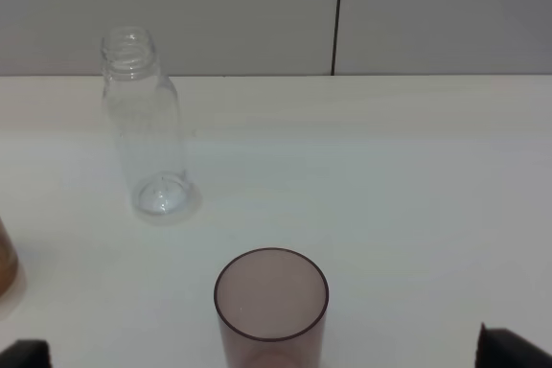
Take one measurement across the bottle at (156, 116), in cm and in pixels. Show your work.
Physical span ~ 5.2 cm
Edges: (115, 128), (179, 110)
Span in pixels = sqrt((179 - 115)**2 + (128 - 110)**2) = 66 px
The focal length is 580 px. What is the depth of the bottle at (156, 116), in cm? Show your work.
Depth = focal length * physical span / span in pixels = 580 * 5.2 / 66 = 45.7 cm
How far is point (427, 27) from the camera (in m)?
0.616
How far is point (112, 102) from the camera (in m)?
0.443
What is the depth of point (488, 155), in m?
0.555
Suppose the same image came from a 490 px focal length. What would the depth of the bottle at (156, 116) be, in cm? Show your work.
Depth = focal length * physical span / span in pixels = 490 * 5.2 / 66 = 38.6 cm
